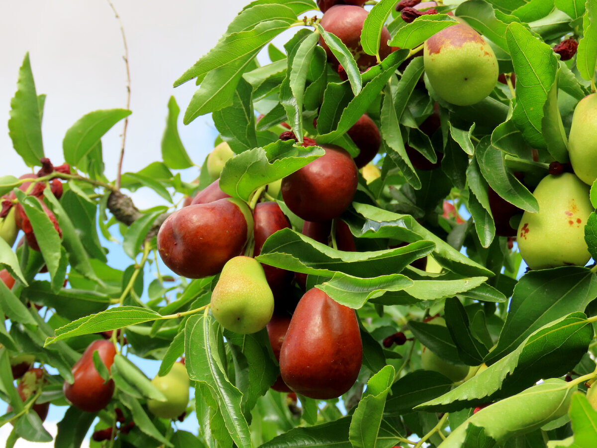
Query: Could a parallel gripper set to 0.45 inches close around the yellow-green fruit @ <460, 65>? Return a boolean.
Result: False
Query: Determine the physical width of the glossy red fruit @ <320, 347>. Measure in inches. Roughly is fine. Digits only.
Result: 1
